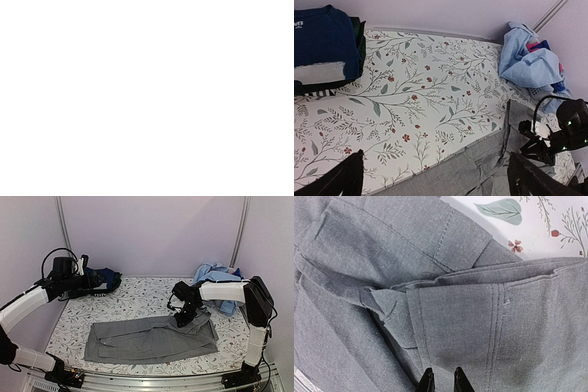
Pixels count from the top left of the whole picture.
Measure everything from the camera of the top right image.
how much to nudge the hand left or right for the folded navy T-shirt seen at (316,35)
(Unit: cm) 24.3cm to the left to line up with the folded navy T-shirt seen at (316,35).
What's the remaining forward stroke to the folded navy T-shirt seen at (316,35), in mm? Roughly 231mm ahead of the tips.
